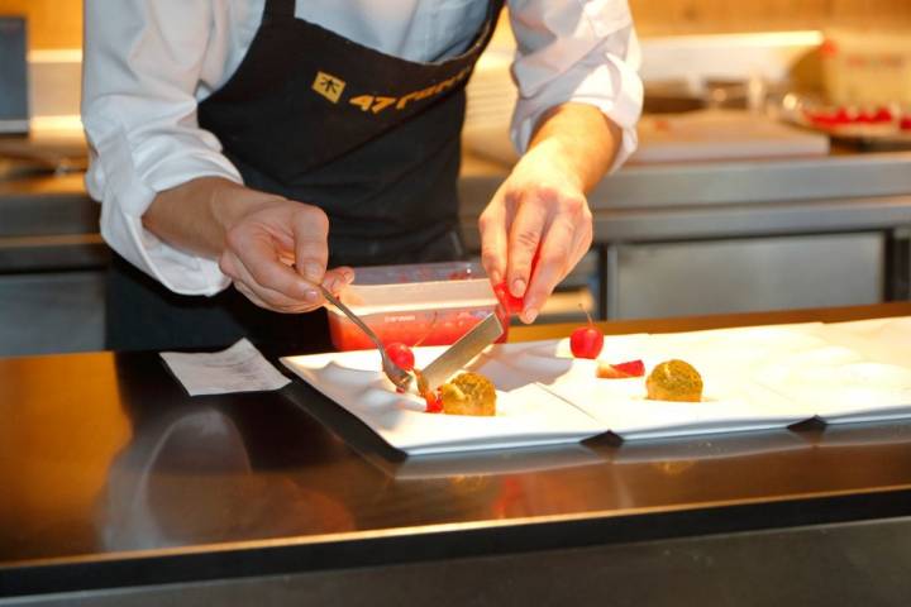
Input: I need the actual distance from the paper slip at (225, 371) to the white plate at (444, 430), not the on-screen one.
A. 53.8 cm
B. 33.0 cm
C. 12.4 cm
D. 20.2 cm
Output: B.
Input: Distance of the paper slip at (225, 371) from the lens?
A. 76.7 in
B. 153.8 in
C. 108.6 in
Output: A.
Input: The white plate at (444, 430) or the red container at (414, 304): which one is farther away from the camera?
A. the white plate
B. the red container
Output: B.
